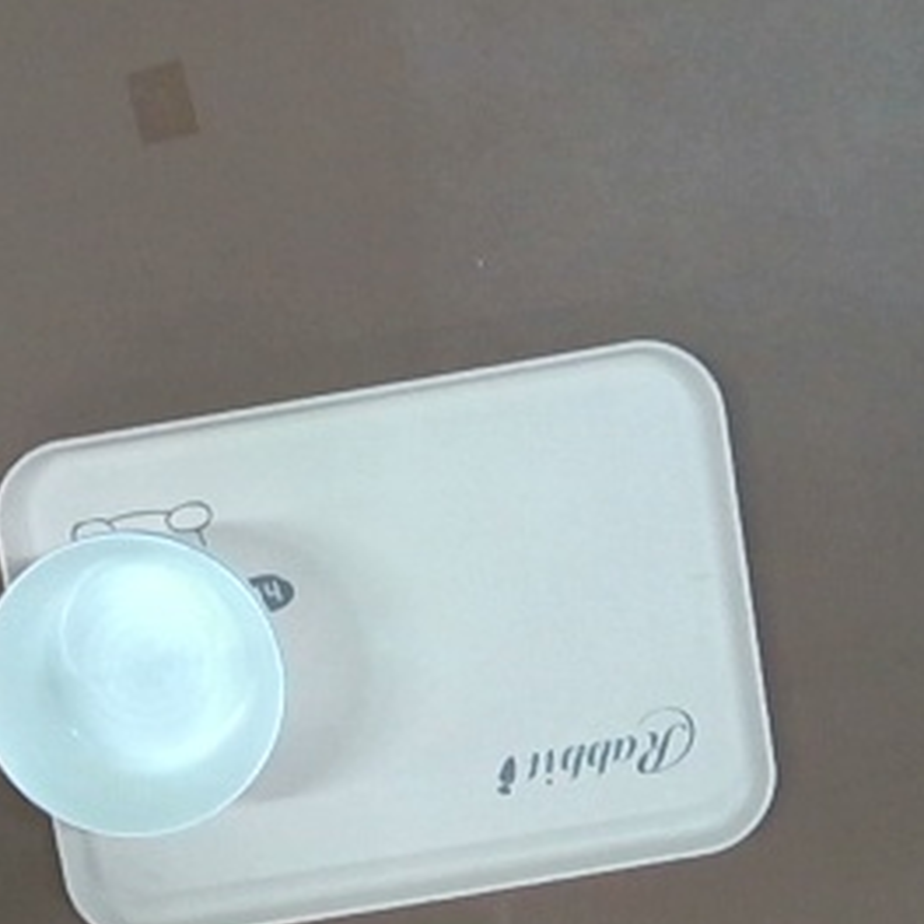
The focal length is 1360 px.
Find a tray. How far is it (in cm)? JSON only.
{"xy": [495, 565], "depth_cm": 57.1}
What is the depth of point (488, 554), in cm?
57.1
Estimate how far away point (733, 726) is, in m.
0.578
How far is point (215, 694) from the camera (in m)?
0.558
